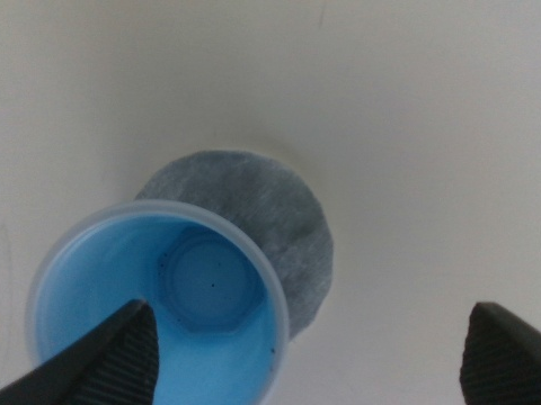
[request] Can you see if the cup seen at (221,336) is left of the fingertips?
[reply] yes
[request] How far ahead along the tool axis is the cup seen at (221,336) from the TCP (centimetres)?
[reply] 7.4 centimetres
